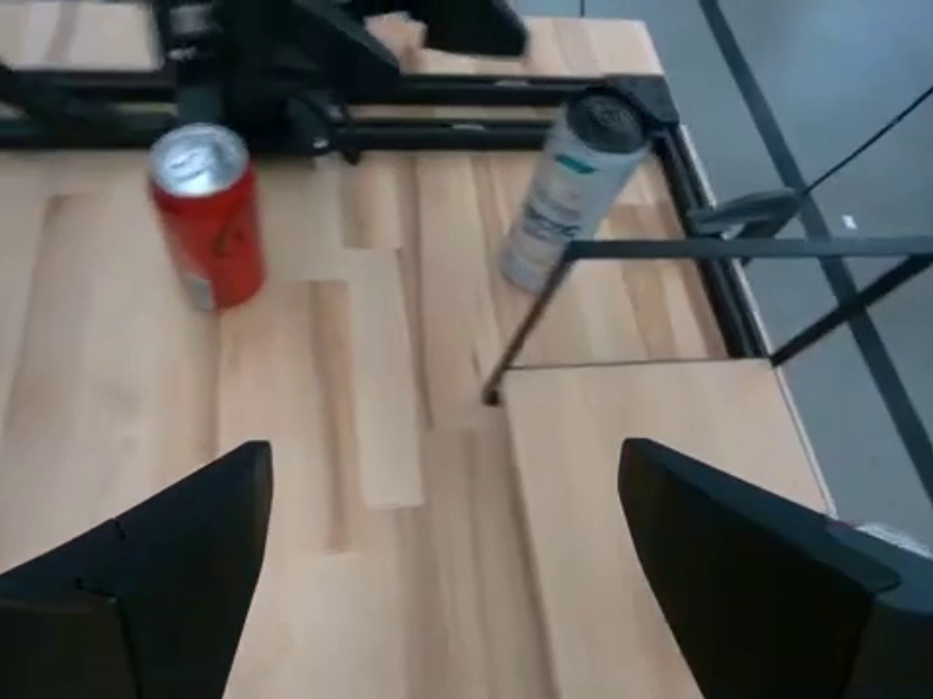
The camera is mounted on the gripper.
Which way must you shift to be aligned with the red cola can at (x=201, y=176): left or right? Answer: Left
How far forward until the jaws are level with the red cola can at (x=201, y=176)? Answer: 28.0 cm
